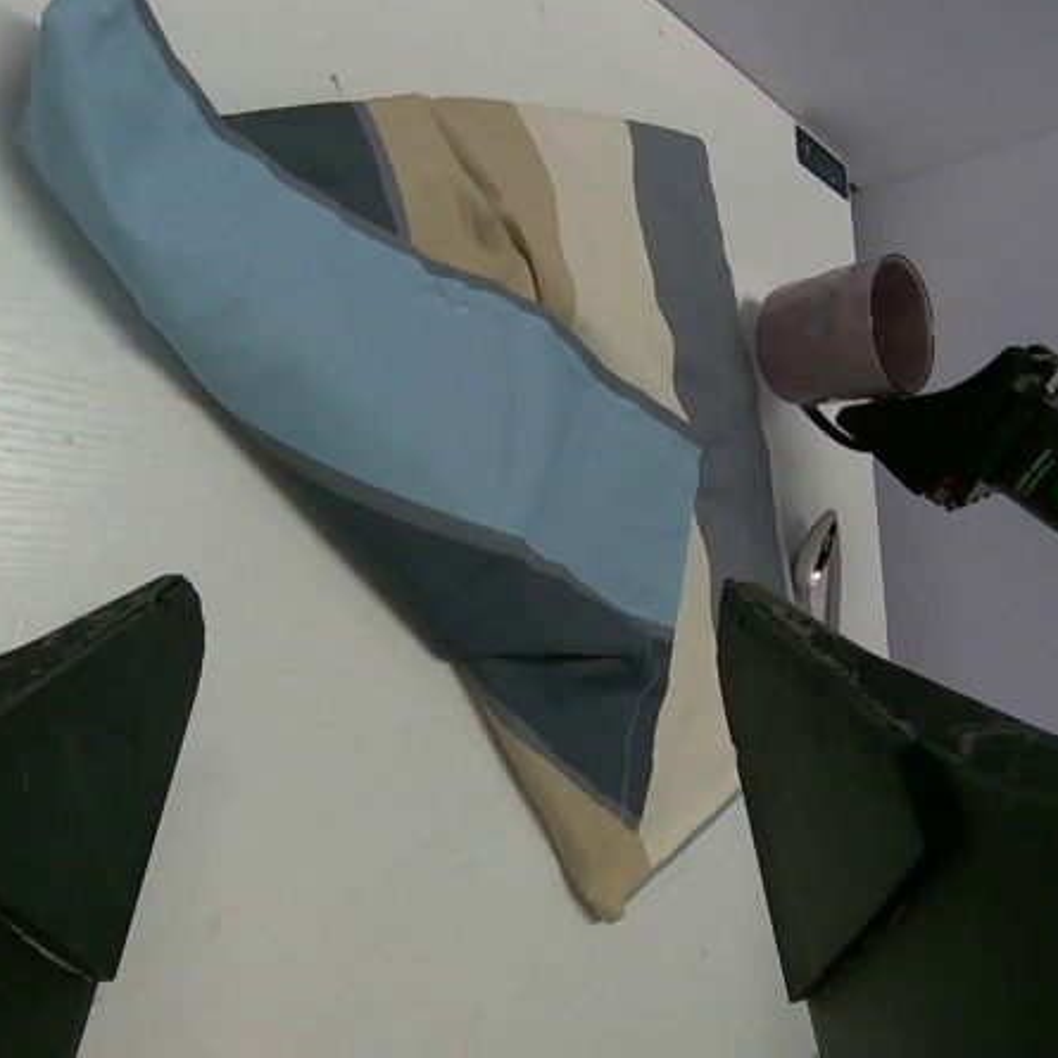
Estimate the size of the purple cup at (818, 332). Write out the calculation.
True span ≈ 11.6 cm
Endpoints: (754, 340), (933, 320)
Span in pixels = √((933 − 754)² + (340 − 320)²) = 180 px
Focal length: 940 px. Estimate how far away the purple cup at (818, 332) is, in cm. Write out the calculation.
Depth = focal length × true span ÷ span in pixels = 940 × 11.6 ÷ 180 = 60.6 cm
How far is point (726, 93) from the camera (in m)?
0.67
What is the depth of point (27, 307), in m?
0.28
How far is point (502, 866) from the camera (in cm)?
41.6
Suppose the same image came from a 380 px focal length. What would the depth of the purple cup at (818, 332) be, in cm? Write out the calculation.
Depth = focal length × true span ÷ span in pixels = 380 × 11.6 ÷ 180 = 24.5 cm
